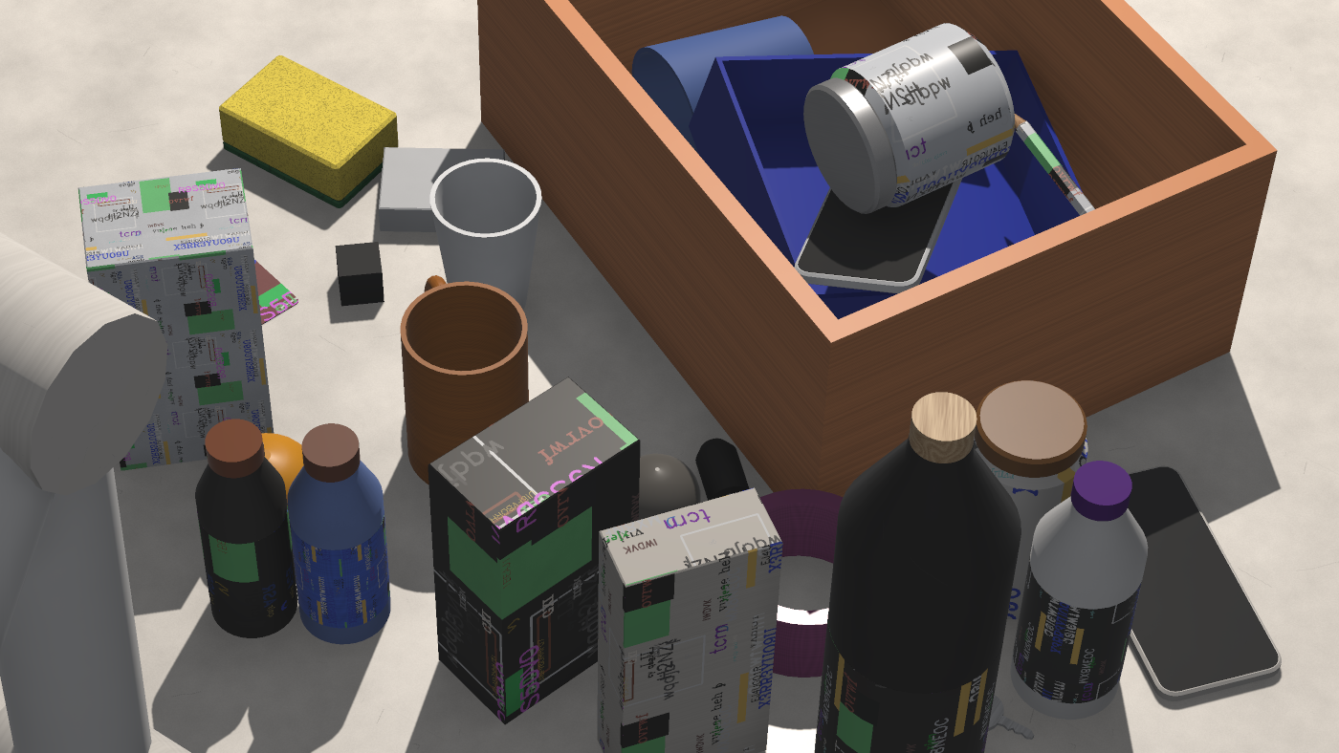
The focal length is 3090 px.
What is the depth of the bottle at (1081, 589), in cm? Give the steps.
Actual size ≈ 5.8 cm
Edges: (1026, 578), (1136, 601)
Size in the image = √((1136 − 1026)² + (601 − 578)²) = 112 px
Depth = focal length × actual size / size in the image = 3090 × 5.8 / 112 = 160.0 cm
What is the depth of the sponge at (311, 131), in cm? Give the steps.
Actual size ≈ 10.5 cm
Edges: (235, 92), (382, 168)
Size in the image = √((382 − 235)² + (168 − 92)²) = 165 px
Depth = focal length × actual size / size in the image = 3090 × 10.5 / 165 = 196.6 cm
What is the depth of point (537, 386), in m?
1.84
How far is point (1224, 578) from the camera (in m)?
1.75
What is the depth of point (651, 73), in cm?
196.8
